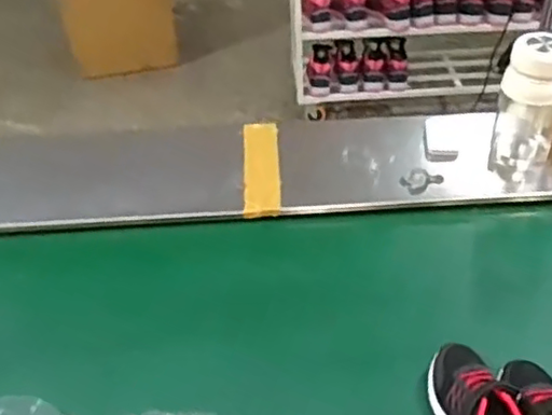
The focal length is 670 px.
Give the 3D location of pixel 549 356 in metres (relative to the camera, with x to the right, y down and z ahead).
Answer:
(0.368, 0.200, 0.874)

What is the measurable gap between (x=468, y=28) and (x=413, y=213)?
3.790 feet

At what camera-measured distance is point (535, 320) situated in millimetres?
905

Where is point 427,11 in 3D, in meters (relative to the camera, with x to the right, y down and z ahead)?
(0.443, -0.572, 1.968)

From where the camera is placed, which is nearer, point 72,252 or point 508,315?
point 508,315

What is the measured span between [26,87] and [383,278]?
2.206m

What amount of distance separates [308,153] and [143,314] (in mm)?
369

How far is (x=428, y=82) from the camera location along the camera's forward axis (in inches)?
85.10

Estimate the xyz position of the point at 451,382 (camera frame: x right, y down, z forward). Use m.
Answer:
(0.206, 0.205, 0.768)

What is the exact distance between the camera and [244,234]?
103.0cm

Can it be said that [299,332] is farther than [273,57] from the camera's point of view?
No

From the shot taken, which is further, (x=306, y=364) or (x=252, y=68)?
(x=252, y=68)

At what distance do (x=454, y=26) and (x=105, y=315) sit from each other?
1.442 meters

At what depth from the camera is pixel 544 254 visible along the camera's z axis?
946 mm

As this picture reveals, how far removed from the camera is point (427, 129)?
1.162m

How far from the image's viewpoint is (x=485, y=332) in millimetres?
918

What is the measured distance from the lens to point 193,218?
103.6 cm

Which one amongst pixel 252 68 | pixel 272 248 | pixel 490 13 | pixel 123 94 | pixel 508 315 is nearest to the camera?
pixel 508 315

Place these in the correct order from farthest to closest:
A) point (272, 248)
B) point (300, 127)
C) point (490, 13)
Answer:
1. point (490, 13)
2. point (300, 127)
3. point (272, 248)

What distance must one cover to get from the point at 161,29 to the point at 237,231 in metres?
1.415

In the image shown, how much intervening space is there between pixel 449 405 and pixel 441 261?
0.885 feet

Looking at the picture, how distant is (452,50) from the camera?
2146mm

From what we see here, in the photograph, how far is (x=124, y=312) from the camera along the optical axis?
3.394ft
